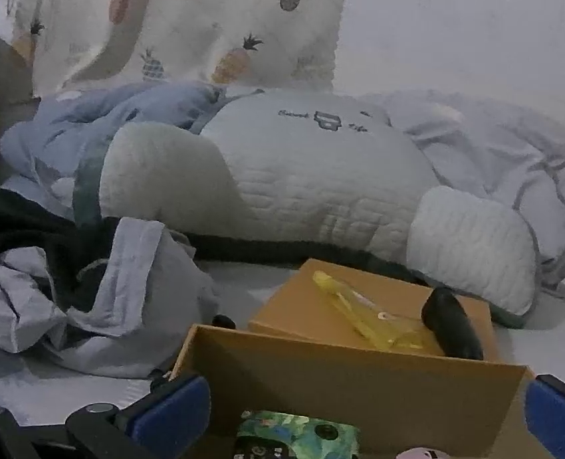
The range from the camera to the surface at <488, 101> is 1240 mm.
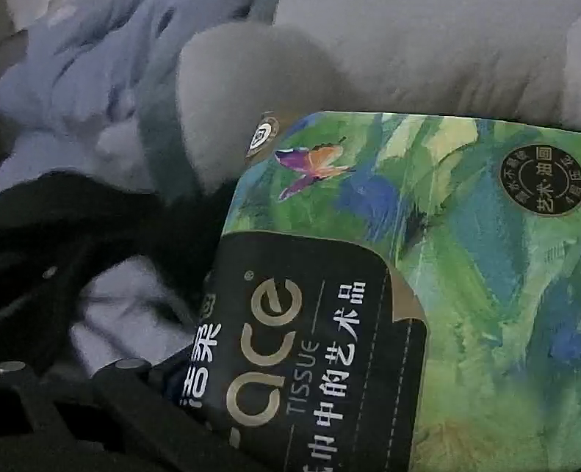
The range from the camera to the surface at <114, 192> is 518 mm.
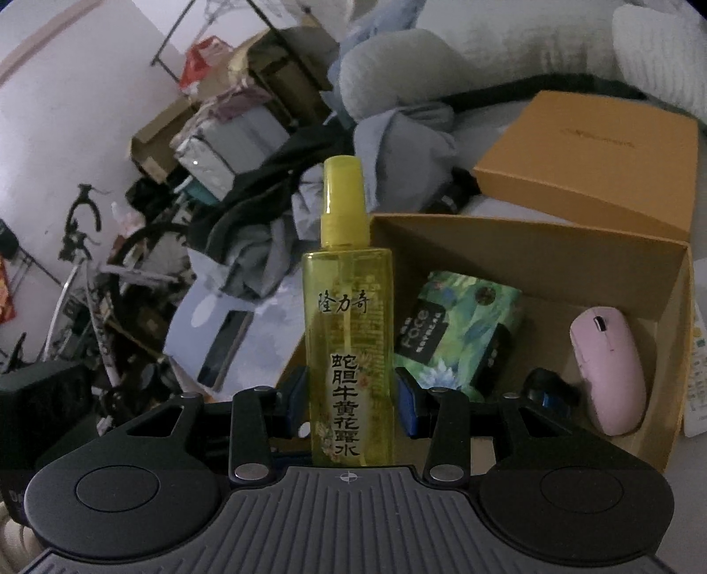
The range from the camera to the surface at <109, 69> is 1260 mm.
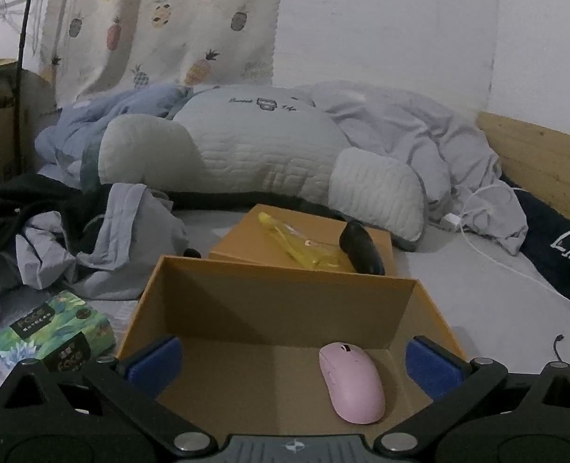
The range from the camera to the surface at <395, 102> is 1122 mm.
